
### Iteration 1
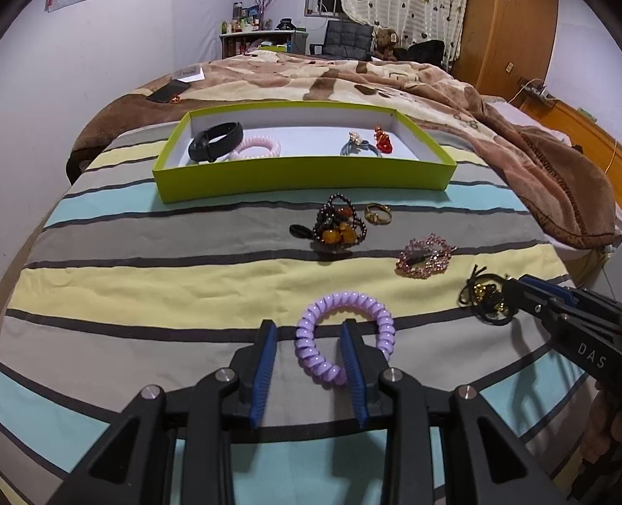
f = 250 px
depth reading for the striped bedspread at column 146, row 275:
137 mm
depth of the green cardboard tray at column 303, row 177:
195 mm

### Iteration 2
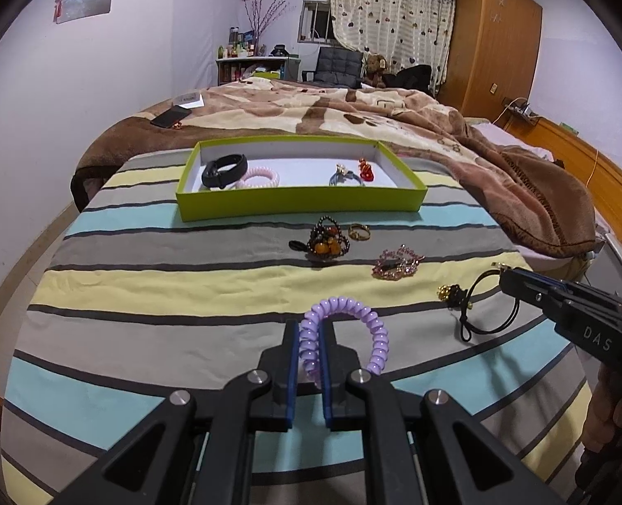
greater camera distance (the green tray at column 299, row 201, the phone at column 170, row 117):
the phone
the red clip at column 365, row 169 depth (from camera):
332 mm
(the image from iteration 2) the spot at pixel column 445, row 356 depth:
154 mm
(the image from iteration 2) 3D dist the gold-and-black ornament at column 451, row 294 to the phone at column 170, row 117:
881 mm
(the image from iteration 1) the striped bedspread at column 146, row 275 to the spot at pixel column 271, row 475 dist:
135 mm
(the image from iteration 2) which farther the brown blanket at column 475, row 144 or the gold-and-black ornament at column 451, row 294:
the brown blanket
